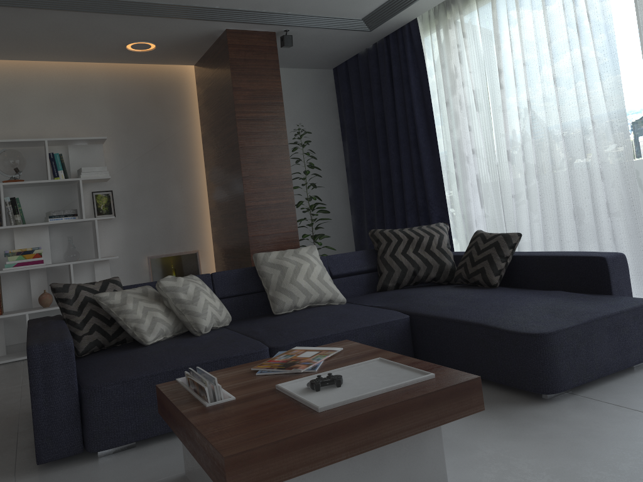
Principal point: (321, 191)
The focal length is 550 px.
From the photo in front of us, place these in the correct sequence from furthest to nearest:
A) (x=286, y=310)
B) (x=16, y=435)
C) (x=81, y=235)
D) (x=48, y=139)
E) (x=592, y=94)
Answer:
(x=81, y=235) > (x=48, y=139) > (x=592, y=94) > (x=286, y=310) > (x=16, y=435)

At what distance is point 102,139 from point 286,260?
2.46 meters

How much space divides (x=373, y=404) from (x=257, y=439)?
339mm

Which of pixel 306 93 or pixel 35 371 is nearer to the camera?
pixel 35 371

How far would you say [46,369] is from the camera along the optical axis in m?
2.21

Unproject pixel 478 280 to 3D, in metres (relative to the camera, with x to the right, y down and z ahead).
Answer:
(0.98, 0.55, 3.44)

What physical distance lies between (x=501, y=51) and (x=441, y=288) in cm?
189

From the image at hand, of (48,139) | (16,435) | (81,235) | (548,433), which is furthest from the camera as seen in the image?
(81,235)

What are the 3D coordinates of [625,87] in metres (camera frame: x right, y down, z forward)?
(1.94, -0.66, 3.53)

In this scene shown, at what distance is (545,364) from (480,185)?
2.38 m

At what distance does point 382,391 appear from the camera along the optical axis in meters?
1.61

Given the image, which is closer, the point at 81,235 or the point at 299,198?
the point at 81,235

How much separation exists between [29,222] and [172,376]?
321cm

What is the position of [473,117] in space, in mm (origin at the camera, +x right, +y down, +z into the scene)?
(1249, -608, 4566)

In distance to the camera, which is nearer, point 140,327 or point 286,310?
point 140,327

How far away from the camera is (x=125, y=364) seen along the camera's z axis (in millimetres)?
2471

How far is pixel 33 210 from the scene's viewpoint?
4.92 m

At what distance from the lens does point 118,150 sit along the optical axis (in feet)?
17.4

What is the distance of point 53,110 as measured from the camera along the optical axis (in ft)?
16.6

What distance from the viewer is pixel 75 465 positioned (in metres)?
2.22

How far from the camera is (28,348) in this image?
86.8 inches

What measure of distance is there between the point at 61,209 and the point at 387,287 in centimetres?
310

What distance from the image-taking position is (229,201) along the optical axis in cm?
496
